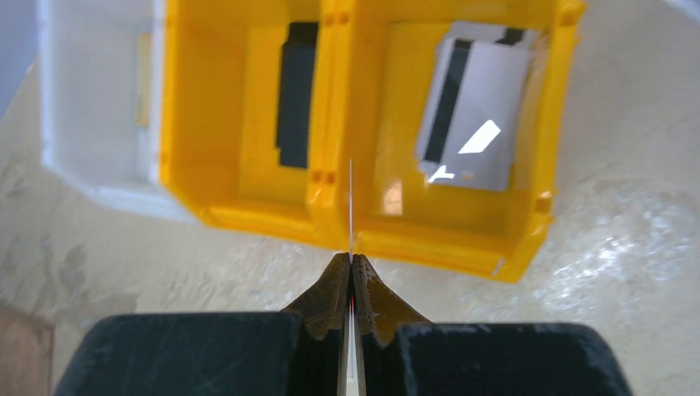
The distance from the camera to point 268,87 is 11.5 inches.
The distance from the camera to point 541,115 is 7.1 inches.
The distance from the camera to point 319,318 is 3.1 inches.
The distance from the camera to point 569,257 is 9.6 inches.
